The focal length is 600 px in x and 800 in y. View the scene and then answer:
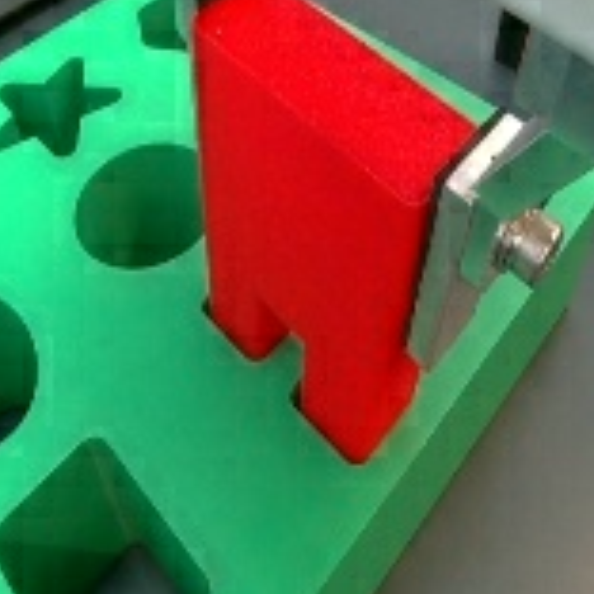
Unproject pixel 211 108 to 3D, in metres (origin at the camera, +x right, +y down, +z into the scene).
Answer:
(-0.020, -0.033, 0.141)

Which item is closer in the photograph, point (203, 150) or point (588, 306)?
point (203, 150)

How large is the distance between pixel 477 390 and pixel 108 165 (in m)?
0.15

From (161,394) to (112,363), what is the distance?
0.061 ft

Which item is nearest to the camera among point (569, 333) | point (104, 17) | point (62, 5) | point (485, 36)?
point (569, 333)

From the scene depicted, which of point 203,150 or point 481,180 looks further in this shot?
point 203,150

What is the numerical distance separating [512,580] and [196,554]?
10.8 cm

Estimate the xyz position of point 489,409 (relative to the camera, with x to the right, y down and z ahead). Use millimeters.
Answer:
(69, 30, 213)

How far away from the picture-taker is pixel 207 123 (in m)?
0.14

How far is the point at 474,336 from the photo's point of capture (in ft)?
0.61

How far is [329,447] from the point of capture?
16.3 cm

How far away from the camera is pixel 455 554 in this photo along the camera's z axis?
0.646 ft

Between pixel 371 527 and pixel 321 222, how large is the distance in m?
0.07

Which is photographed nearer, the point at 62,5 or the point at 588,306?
the point at 588,306

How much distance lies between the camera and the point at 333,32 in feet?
0.44

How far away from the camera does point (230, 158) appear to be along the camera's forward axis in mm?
143

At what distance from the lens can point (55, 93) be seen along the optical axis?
269 millimetres

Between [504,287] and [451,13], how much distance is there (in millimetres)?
232

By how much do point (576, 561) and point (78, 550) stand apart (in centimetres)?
16.2

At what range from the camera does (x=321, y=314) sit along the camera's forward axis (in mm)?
143

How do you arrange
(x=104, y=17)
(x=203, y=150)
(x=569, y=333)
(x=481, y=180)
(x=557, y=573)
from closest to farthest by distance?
(x=481, y=180) → (x=203, y=150) → (x=557, y=573) → (x=569, y=333) → (x=104, y=17)

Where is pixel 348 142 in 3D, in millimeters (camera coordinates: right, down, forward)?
(10, -22, 116)

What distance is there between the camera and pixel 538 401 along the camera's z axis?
22.8 centimetres
